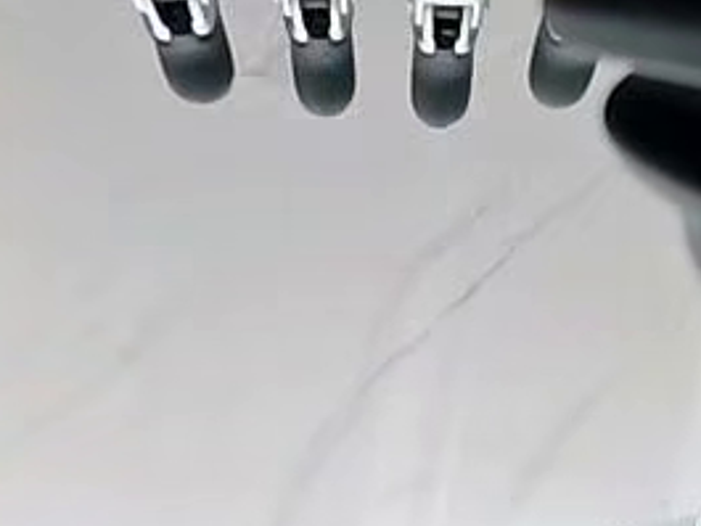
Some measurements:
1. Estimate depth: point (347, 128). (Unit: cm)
approx. 101.6 cm
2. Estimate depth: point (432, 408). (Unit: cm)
approx. 121.4 cm
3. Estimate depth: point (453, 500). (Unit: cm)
approx. 128.7 cm
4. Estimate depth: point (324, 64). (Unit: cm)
approx. 18.8 cm
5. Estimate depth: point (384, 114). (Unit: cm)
approx. 103.6 cm
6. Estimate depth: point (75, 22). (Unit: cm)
approx. 85.0 cm
